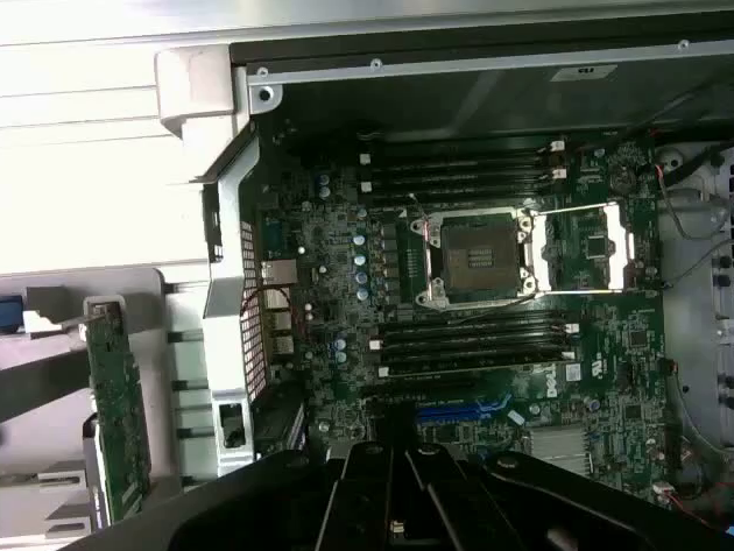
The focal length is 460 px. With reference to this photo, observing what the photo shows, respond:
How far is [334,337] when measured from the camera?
351mm

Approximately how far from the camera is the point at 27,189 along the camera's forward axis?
36.5 cm

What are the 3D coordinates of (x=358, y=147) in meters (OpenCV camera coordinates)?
(-0.006, -0.094, 0.337)

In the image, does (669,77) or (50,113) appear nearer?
(669,77)

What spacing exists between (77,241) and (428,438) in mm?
320

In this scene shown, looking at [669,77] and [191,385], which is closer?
[669,77]

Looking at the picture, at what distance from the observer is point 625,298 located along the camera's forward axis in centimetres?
35.6

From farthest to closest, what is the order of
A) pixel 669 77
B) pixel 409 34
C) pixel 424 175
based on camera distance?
pixel 424 175, pixel 669 77, pixel 409 34

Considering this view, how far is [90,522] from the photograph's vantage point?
1.115 ft

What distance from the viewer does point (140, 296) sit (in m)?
0.351

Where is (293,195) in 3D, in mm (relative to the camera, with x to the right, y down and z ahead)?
(-56, -61, 349)

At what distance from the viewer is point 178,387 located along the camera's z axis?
37.0 centimetres

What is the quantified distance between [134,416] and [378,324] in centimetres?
19.1

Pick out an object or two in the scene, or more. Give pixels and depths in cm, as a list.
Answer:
- gpu (115, 423): 30.1 cm

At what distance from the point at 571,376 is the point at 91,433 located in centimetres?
34.4

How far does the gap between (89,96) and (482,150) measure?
314 mm

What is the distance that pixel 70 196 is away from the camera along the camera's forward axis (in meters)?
0.365

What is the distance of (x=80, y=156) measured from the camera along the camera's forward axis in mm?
364
